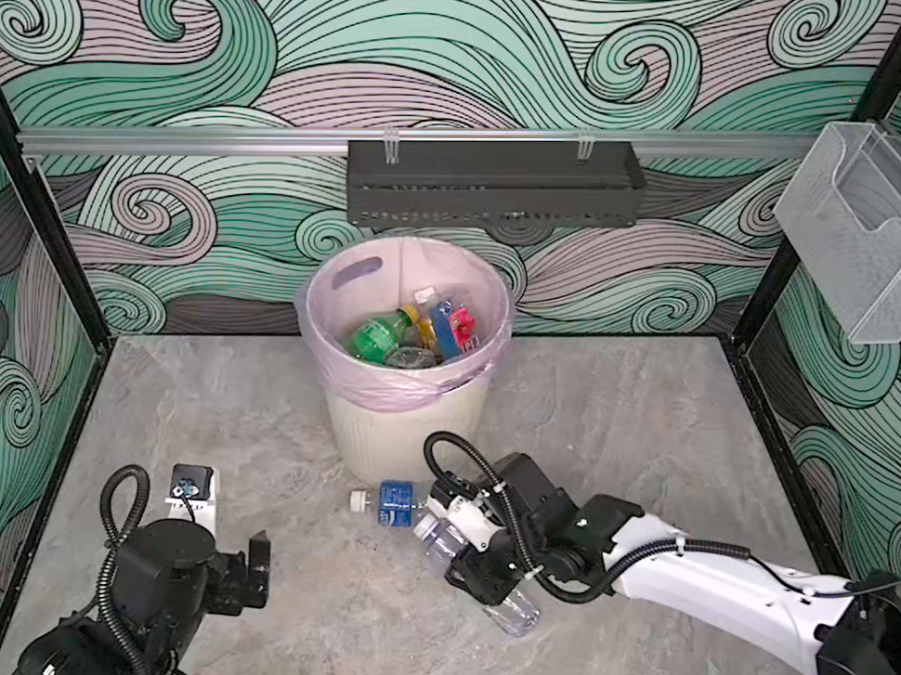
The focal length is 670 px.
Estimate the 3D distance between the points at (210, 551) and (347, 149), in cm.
62.5
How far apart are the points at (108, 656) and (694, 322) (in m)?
1.13
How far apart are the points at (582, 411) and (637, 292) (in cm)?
25.7
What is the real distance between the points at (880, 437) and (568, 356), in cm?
46.8
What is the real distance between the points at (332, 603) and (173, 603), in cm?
42.5
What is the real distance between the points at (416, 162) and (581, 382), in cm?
47.7
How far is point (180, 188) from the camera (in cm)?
105.3
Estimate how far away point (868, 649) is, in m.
0.43
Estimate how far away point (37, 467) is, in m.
1.07
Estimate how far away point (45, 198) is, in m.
1.04
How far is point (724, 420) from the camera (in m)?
1.12
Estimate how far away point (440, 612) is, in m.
0.91
